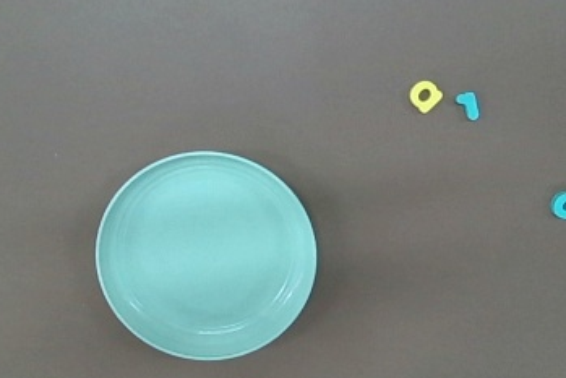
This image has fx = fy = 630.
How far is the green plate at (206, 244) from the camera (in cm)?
56.4
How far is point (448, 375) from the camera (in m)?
0.623
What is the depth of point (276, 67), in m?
0.548
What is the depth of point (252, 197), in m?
0.570
